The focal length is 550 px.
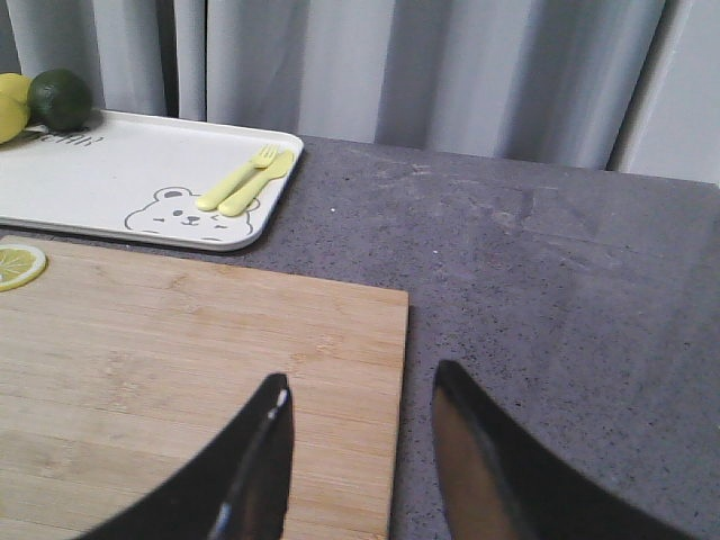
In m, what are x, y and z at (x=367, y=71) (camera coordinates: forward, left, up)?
(0.700, -0.014, 0.234)

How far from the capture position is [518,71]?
67.4 centimetres

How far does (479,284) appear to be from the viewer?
1.556 ft

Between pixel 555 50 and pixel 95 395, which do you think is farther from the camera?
pixel 555 50

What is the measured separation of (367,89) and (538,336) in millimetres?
420

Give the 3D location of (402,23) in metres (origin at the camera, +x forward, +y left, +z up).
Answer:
(0.663, -0.055, 0.278)

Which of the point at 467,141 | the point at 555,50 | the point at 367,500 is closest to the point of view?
the point at 367,500

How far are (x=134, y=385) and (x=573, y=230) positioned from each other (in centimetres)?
43.9

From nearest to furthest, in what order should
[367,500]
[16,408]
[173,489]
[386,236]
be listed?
[173,489]
[367,500]
[16,408]
[386,236]

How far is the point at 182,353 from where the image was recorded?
1.163 feet

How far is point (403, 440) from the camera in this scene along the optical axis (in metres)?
0.325

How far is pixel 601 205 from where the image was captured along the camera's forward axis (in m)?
0.623

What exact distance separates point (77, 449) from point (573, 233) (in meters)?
0.471

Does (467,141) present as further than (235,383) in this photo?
Yes

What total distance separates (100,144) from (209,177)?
14.5 centimetres

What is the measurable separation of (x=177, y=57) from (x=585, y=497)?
75.4cm

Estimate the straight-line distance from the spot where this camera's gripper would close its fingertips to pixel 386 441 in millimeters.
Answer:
204

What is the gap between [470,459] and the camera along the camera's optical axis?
3.24 inches

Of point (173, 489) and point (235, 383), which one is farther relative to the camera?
point (235, 383)

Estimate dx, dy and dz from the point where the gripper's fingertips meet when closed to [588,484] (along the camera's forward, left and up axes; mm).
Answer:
(-46, -26, 3)

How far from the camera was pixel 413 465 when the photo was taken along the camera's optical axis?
31.2 centimetres

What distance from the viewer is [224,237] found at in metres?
0.493

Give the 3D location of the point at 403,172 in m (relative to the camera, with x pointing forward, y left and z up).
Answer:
(0.653, -0.055, 0.100)

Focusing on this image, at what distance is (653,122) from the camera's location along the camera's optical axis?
0.663m

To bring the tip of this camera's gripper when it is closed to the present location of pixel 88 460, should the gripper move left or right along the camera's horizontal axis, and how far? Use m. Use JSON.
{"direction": "left", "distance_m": 0.140}

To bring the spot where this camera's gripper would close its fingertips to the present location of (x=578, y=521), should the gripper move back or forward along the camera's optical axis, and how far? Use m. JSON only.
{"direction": "back", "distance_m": 0.055}

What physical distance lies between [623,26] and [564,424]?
1.608ft
